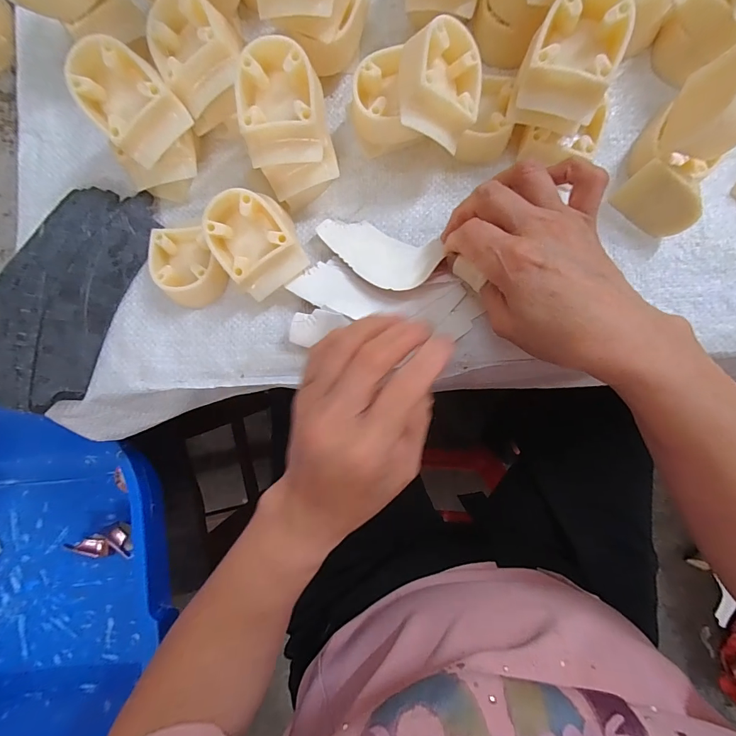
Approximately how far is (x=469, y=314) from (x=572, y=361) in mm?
76

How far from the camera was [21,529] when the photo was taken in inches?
20.78

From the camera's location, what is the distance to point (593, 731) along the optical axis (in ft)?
0.566

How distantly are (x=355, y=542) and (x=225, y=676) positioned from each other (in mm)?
142

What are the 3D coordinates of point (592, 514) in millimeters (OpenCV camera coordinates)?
(237, 154, 405)

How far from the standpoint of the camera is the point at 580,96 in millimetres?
216

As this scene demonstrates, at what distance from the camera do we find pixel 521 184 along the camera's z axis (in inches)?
8.47

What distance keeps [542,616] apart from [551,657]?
26mm

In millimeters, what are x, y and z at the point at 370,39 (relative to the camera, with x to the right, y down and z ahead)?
(2, -241, 282)

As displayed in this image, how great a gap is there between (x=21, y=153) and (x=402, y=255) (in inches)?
11.77

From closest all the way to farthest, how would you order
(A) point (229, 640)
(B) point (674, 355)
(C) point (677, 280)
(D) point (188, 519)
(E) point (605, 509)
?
(B) point (674, 355)
(A) point (229, 640)
(C) point (677, 280)
(E) point (605, 509)
(D) point (188, 519)

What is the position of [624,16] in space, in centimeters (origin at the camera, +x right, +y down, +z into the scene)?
(13.6, -18.7, 20.3)

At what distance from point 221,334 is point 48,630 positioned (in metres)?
0.573

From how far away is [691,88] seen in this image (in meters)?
0.233

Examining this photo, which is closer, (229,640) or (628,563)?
(229,640)

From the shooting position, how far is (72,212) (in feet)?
0.898

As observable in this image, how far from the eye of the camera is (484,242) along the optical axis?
20.5cm

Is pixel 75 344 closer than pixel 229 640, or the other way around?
pixel 229 640

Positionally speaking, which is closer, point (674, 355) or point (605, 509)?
point (674, 355)

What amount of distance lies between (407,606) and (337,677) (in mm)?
70

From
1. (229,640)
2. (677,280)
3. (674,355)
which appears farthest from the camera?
(677,280)

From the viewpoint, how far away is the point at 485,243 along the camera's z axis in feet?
0.671

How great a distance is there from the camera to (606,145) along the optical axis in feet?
0.866
